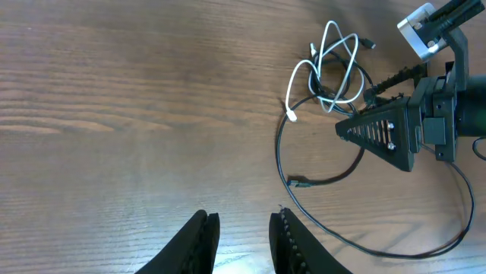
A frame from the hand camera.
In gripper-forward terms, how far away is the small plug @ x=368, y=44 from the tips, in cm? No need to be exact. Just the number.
39
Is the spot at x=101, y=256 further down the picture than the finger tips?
Yes.
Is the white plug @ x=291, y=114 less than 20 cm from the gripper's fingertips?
No.
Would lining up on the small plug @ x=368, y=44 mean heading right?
Yes.
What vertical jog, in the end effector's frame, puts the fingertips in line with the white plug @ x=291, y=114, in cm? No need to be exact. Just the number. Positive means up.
-6
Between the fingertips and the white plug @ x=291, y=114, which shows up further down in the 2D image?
The fingertips.
